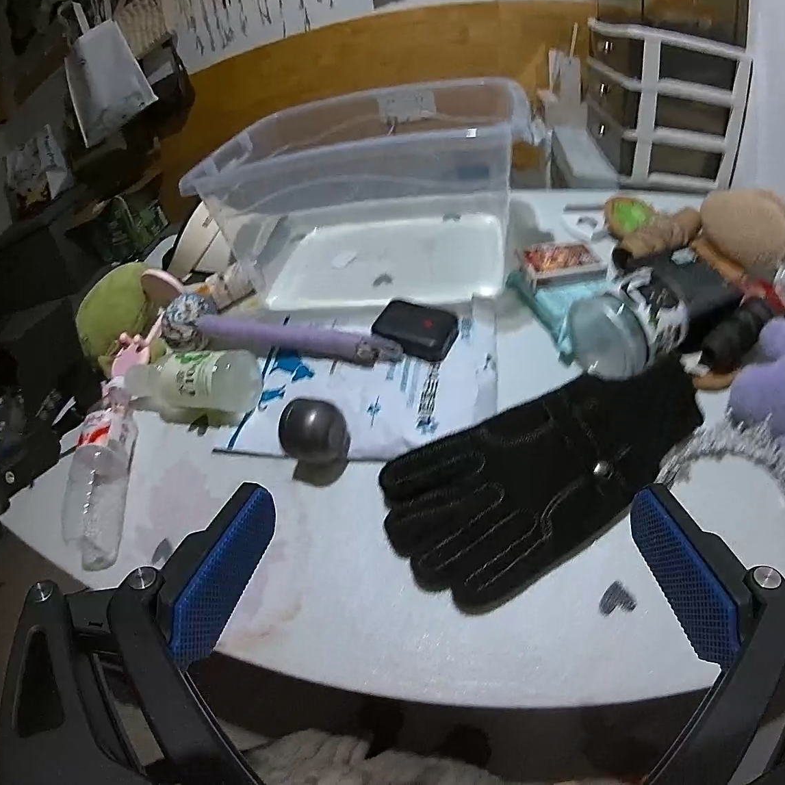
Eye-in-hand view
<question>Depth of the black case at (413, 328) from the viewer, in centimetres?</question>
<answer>Roughly 41.6 centimetres from the viewpoint.</answer>
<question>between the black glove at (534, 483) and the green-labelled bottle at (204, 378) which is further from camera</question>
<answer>The green-labelled bottle is deeper.</answer>
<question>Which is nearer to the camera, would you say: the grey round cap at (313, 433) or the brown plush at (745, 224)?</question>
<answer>The grey round cap is nearer.</answer>
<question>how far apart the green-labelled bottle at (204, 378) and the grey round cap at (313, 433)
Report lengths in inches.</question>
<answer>It's about 5.8 inches.</answer>
